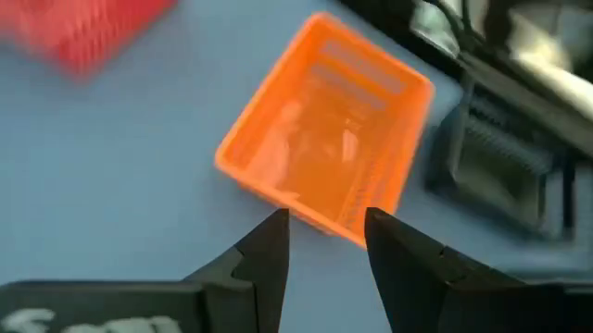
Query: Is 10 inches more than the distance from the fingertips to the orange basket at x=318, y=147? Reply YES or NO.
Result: YES
